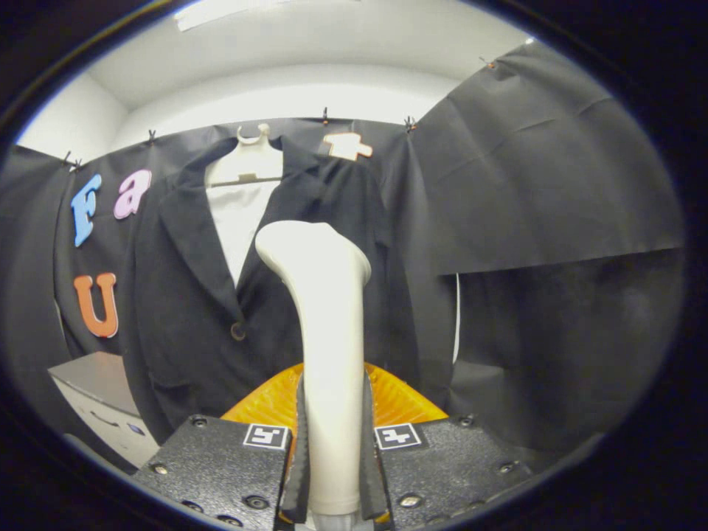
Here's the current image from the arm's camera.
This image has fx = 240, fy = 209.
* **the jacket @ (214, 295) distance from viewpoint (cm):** 23
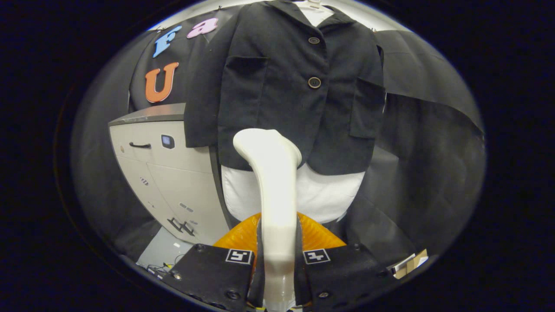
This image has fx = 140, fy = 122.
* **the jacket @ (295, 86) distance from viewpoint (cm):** 20
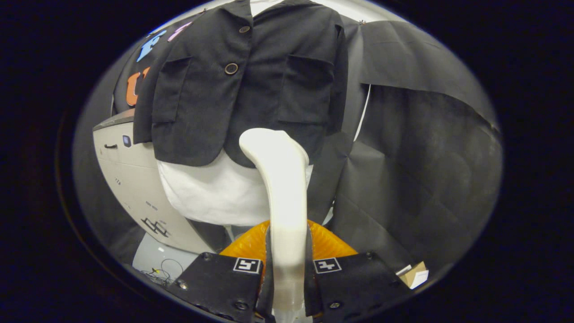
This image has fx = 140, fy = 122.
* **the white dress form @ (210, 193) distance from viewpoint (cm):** 25
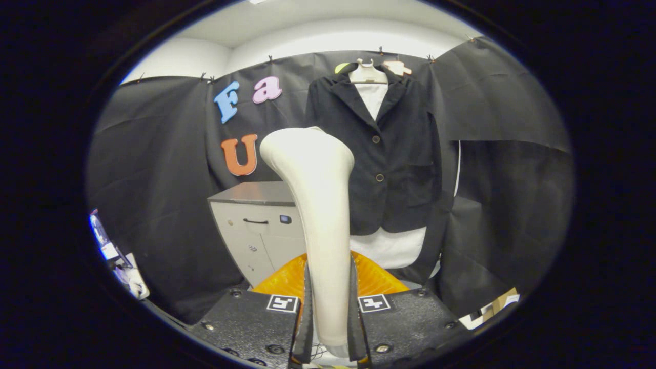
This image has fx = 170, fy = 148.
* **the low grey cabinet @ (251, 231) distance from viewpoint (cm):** 58
